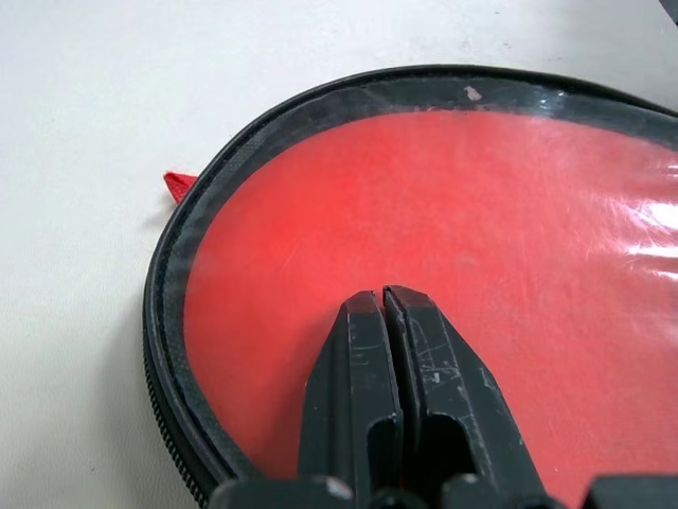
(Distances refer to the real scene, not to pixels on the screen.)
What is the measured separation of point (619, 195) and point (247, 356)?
127 millimetres

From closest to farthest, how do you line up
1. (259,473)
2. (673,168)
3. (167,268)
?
(259,473) < (167,268) < (673,168)

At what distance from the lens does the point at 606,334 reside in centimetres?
10.6

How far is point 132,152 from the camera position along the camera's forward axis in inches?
6.38

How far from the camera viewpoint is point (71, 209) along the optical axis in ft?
0.471

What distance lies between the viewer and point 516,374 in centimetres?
9.9

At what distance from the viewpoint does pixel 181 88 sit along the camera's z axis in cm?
19.0

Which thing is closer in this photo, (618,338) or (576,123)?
(618,338)

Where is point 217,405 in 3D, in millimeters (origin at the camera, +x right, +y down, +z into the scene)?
(-25, 31, 87)

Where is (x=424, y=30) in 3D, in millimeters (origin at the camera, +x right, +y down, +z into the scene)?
(45, -121, 221)

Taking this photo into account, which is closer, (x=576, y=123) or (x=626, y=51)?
(x=576, y=123)

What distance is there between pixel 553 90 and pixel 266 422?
15.1cm

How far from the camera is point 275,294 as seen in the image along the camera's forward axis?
4.24 inches

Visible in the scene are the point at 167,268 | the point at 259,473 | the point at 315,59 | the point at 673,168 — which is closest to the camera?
the point at 259,473

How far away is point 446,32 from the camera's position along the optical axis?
0.220 metres

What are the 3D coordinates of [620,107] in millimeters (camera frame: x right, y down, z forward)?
(103, -54, 150)

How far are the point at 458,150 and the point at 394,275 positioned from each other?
5.7 centimetres

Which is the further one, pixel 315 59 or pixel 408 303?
pixel 315 59

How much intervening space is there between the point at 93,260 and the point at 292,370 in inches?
3.15

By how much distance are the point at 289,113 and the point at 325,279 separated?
0.060 metres

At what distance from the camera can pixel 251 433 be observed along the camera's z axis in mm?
83

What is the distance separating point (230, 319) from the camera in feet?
0.333

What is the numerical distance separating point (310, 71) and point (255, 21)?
0.062 metres
